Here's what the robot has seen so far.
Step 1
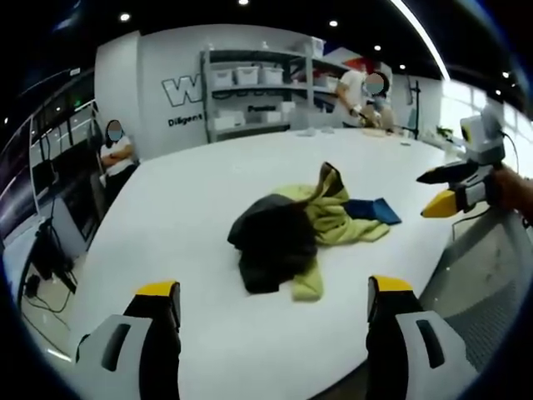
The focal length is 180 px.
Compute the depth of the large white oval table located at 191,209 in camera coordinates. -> 39.1 cm
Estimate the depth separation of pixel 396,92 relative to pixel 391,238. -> 329.0 cm
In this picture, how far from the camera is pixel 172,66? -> 173.2 cm
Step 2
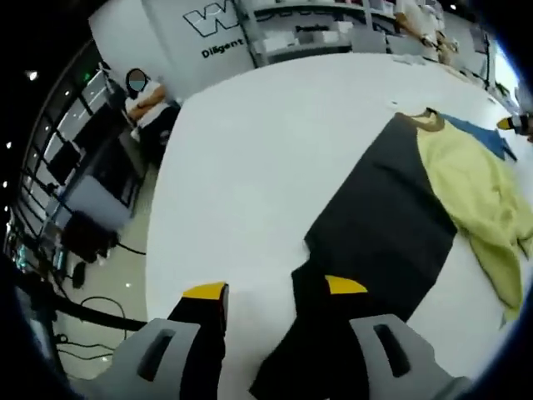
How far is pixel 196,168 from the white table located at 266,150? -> 11.8 cm
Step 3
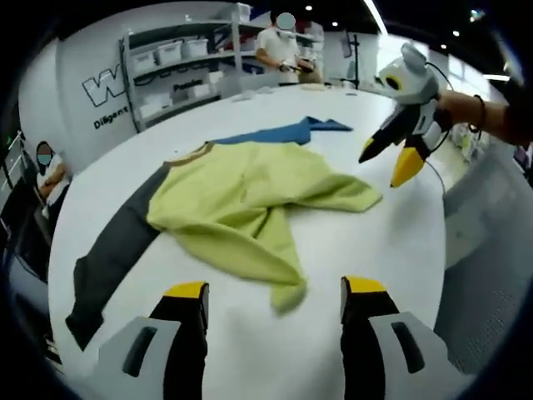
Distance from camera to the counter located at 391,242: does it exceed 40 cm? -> no
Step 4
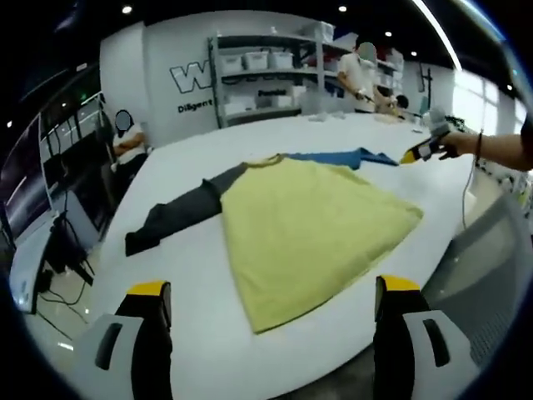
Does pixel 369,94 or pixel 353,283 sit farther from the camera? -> pixel 369,94
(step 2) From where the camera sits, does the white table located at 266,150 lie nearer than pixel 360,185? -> no
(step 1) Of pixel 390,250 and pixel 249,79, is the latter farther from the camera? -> yes
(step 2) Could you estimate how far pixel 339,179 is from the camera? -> 18.5 cm
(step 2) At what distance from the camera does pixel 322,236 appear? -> 14.9 cm
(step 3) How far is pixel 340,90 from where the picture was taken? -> 122.8 cm
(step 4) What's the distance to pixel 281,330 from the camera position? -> 15.9 cm
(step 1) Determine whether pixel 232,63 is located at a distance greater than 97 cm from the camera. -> yes
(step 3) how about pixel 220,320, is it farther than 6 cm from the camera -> yes
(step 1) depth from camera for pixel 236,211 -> 37.3 cm
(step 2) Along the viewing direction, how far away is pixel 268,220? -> 17.6 cm
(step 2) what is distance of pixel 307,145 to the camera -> 23.0 cm
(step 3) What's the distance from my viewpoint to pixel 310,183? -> 22.4 cm
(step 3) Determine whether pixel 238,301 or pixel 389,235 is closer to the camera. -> pixel 238,301
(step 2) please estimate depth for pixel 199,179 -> 24.5 cm
